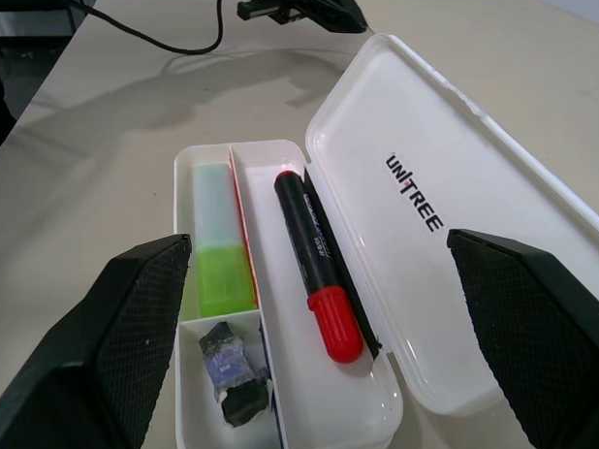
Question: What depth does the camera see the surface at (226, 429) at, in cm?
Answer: approx. 15.3 centimeters

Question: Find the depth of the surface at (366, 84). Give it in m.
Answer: approx. 0.230 meters

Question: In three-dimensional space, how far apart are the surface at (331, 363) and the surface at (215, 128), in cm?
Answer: approx. 21.2 centimeters

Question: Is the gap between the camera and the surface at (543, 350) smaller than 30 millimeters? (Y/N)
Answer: N

